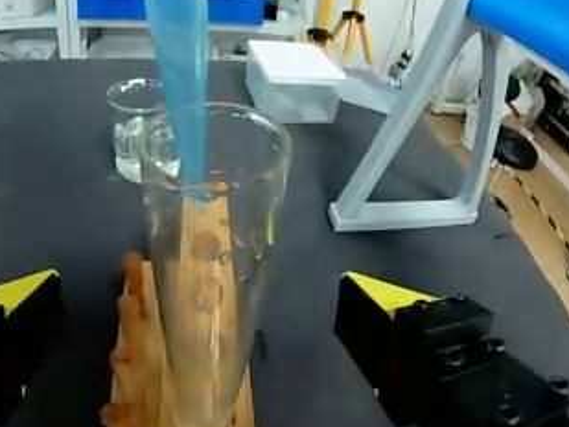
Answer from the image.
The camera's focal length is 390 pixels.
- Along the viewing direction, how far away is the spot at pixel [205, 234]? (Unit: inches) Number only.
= 2.6
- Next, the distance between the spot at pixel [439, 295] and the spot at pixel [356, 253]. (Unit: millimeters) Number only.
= 83
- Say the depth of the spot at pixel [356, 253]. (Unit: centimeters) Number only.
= 33.0
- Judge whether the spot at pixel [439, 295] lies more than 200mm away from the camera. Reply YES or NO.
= YES
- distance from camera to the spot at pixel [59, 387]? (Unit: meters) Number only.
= 0.194
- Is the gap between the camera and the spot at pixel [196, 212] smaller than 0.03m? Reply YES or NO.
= NO
